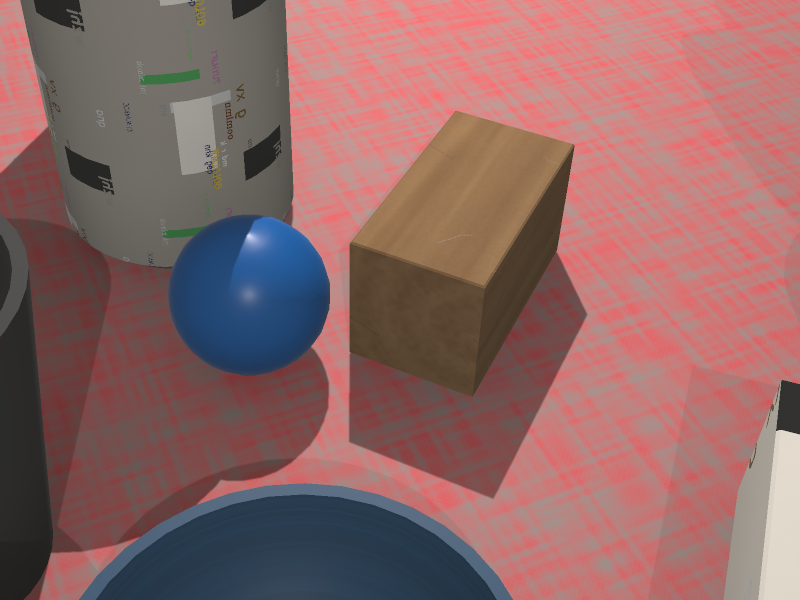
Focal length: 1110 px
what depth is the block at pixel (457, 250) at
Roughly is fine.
282 mm
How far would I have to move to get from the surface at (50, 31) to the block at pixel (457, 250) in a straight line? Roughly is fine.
117 mm
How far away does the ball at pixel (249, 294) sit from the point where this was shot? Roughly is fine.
274 mm
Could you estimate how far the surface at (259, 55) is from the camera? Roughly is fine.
296 mm
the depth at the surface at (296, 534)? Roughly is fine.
242 mm
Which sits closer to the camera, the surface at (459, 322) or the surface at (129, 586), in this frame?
the surface at (129, 586)
